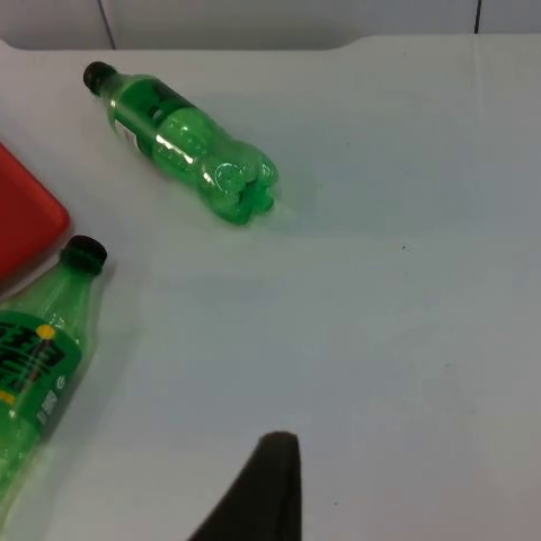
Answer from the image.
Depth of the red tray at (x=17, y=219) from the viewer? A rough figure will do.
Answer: Roughly 57 cm.
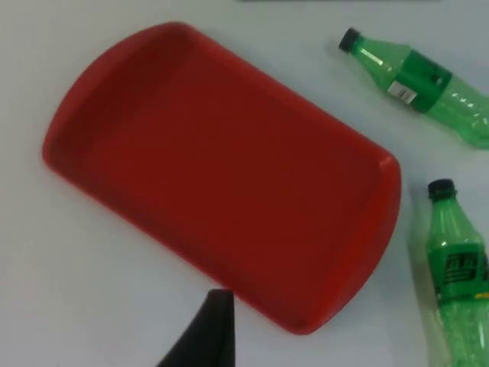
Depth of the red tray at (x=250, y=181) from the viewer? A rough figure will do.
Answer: Roughly 54 cm.
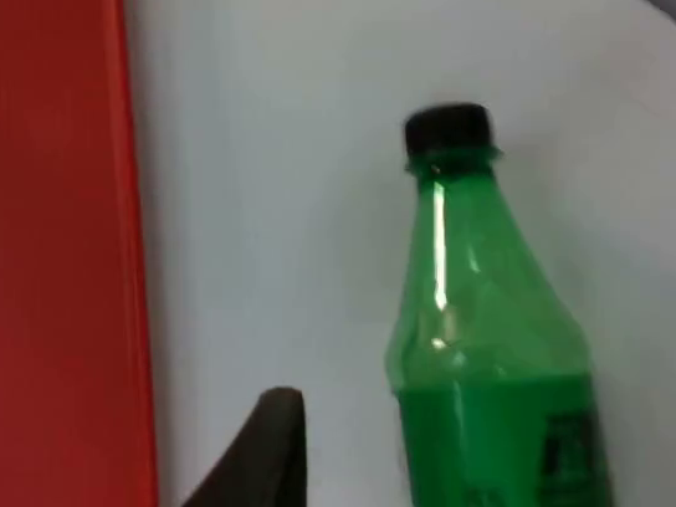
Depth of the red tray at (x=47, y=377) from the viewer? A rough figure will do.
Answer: Roughly 26 cm.
